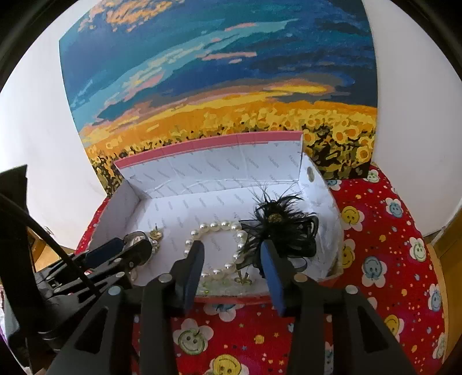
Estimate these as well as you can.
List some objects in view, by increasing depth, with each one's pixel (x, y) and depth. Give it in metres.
- black feather hair accessory: [292, 231], 0.153 m
- pearl bracelet: [230, 268], 0.167 m
- white cardboard box: [178, 188], 0.271 m

